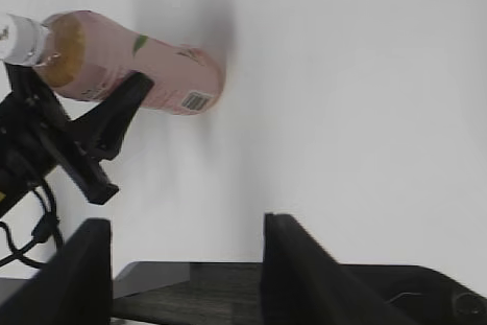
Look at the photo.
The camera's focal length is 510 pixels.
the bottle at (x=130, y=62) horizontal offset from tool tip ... Left: 37 mm
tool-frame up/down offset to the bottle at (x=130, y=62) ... Down: 28 mm
